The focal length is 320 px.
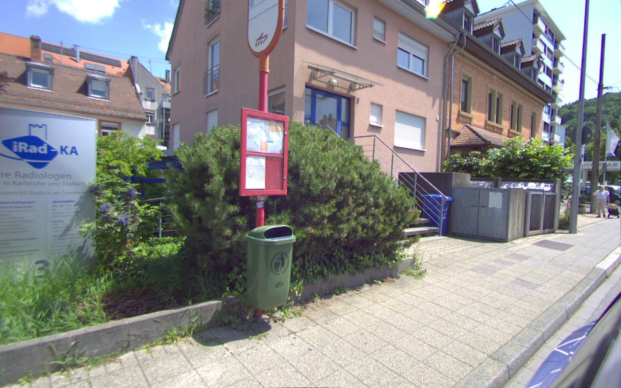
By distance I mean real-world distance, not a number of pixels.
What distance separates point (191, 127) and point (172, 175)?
478 inches

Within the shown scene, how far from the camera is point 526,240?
7.89 m

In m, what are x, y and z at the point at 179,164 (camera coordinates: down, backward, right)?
(-0.26, -3.30, -1.30)

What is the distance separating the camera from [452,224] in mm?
8701

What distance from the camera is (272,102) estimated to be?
9.70 ft

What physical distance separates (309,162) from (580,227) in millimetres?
12418

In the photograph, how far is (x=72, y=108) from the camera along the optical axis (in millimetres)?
19416

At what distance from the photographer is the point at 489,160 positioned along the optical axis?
41.2 ft

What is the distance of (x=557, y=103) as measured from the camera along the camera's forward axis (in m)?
49.8

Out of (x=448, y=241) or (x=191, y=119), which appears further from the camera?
(x=191, y=119)

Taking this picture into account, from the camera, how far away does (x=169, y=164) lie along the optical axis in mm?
3437

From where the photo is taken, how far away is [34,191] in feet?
11.4

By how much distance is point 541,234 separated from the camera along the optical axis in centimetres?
900

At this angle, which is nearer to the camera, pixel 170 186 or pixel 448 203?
pixel 170 186

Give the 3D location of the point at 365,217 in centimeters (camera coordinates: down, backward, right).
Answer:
(32, -388, 71)

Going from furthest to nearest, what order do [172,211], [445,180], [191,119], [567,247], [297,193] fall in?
[191,119], [445,180], [567,247], [297,193], [172,211]

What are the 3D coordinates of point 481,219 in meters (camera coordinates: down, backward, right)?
(0.76, -8.77, 4.79)

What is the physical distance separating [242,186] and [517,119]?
2175 cm

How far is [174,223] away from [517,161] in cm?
1244

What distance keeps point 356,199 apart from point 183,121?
45.2ft

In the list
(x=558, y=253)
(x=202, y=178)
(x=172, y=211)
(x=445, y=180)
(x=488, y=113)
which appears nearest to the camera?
(x=172, y=211)

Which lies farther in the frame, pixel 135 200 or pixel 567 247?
pixel 567 247

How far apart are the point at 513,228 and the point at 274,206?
705 centimetres
